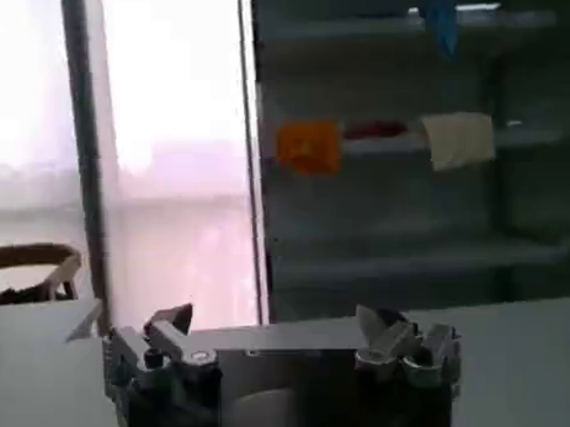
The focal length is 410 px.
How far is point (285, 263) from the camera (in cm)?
125.6
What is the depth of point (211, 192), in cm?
175.3
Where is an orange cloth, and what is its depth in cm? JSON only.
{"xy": [308, 139], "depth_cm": 114.6}
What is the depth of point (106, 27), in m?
1.689
